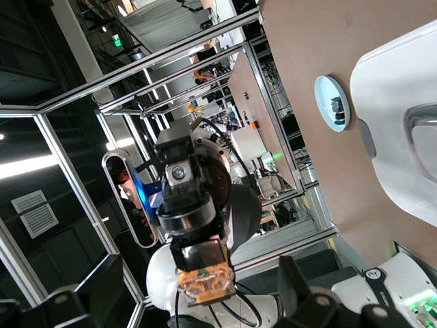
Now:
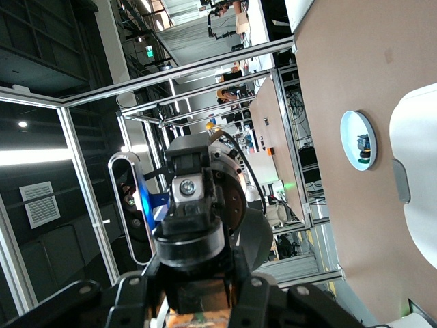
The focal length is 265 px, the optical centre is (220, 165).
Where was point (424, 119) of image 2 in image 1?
[375, 80]
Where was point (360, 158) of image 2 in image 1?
[336, 120]
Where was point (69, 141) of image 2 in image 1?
[52, 147]
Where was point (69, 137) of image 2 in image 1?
[51, 142]
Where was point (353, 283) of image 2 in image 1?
[347, 236]
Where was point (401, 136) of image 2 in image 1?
[360, 97]
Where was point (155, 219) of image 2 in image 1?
[151, 206]
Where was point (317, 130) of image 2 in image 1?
[294, 99]
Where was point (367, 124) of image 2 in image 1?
[338, 87]
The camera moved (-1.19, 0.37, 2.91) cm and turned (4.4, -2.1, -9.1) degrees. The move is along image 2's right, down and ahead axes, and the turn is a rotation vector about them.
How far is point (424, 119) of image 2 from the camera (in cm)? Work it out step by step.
Match in image 1: (375, 80)
Lens distortion: small
Corrected for the turn = (375, 80) rotated by (-4.4, 2.1, 9.1) degrees = (395, 126)
Shift in x = 395 − 424 = -29 px
Pixels from centre = 395 − 220 = 175 px
Depth = (focal length × move right − pixels from centre × move ahead) ÷ shift = (265 × (-1.19) − 175 × 2.91) ÷ (-29) = (-315.35 − 509.25) ÷ (-29) = -824.6 ÷ (-29) = 28.4 cm
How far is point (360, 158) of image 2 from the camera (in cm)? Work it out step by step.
Match in image 1: (336, 120)
Lens distortion: small
Corrected for the turn = (336, 120) rotated by (-4.4, 2.1, 9.1) degrees = (351, 160)
Shift in x = 351 − 360 = -9 px, too small to triangulate
Depth ≈ 78.8 cm
